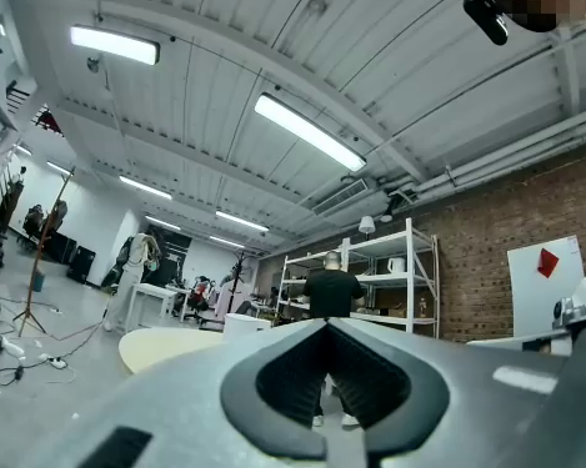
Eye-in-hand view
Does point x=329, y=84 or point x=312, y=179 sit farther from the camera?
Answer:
point x=312, y=179
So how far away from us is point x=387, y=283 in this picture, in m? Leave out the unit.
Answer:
2.16
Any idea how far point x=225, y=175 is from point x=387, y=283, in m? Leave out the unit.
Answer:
2.89
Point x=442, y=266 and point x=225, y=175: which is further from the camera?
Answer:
point x=225, y=175
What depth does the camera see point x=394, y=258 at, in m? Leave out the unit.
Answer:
2.04
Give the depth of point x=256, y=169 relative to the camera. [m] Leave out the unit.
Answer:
3.00
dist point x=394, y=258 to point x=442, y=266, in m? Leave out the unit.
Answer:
0.61
